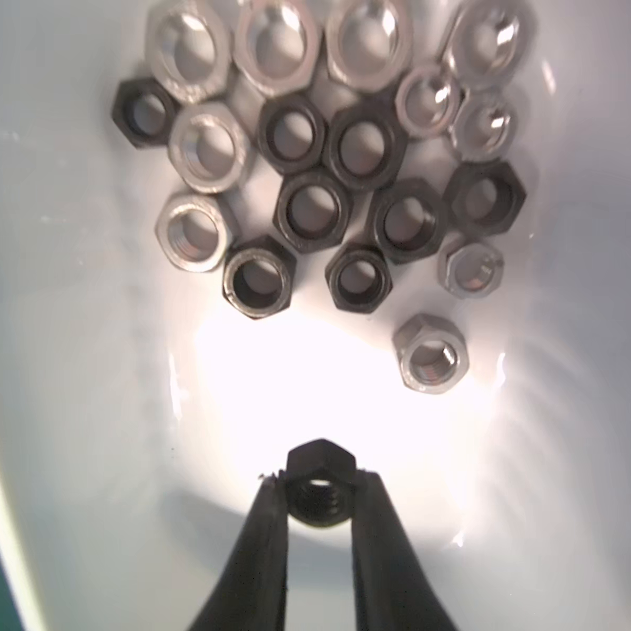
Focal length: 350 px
From this camera angle, which side of the darker nut @ <482, 217> should you avoid searching to find the small dark nut @ <353, 298>: right or left?
Right
If the photo were flipped horizontally, which side would the darker nut @ <482, 217> be on, left or right?
Left
